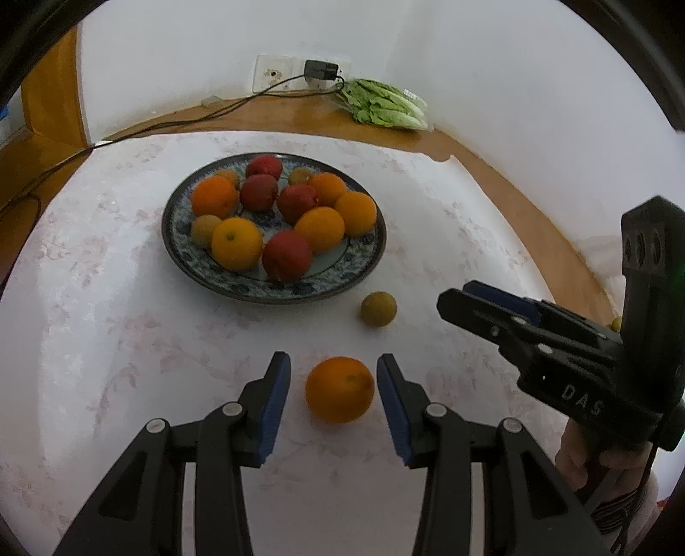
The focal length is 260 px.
Q1. What's the z-distance of point (118, 311) from the camera (mm)? Number only.
A1. 130

Q2. Estimate depth: point (347, 391). [mm] Number only.
A2. 114

Q3. Estimate the distance from the camera to point (260, 142). [mm] Number only.
A3. 288

Q4. Of point (276, 295) and point (459, 273), which one is farther from the camera?
A4. point (459, 273)

